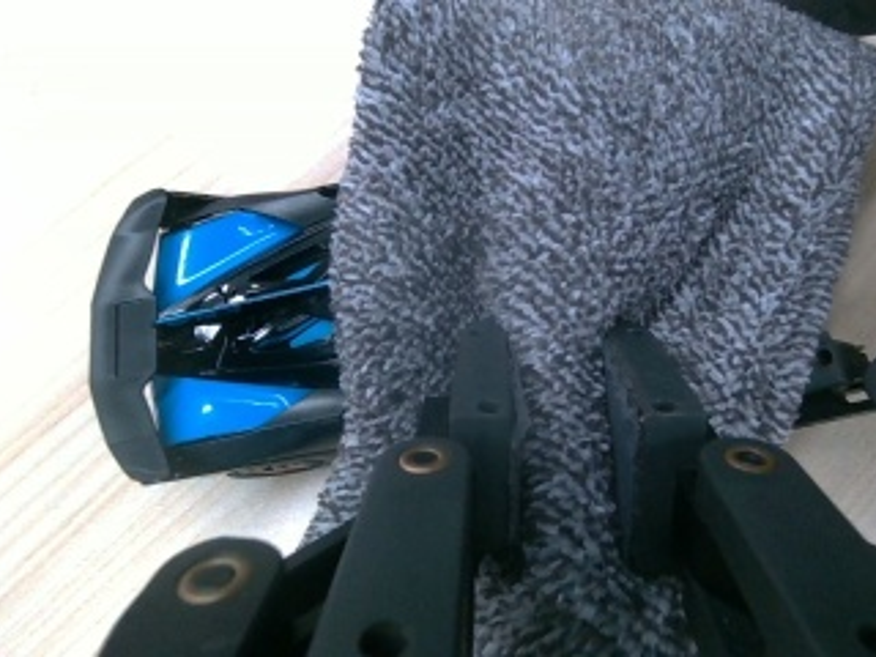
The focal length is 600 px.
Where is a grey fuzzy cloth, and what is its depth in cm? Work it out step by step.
Position in the image: (611, 143)
Edge pixels: (335, 282), (808, 356)
Apparent size = √((808 - 335)² + (356 - 282)²) = 479 px
True size ≈ 7.9 cm
Distance = focal length × true size / apparent size = 600 × 7.9 / 479 = 9.9 cm
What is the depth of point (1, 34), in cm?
20.6
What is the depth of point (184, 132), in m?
0.186
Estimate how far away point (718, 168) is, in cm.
9.9
